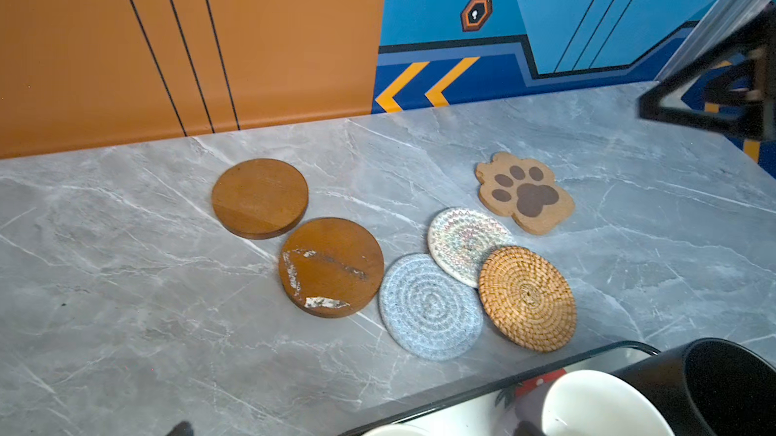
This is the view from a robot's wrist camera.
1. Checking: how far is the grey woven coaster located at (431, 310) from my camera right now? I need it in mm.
335 mm
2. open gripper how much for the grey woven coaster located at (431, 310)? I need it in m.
0.106 m
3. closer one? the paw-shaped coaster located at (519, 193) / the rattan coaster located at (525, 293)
The rattan coaster
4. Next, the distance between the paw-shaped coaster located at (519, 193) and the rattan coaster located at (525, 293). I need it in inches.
5.5 in
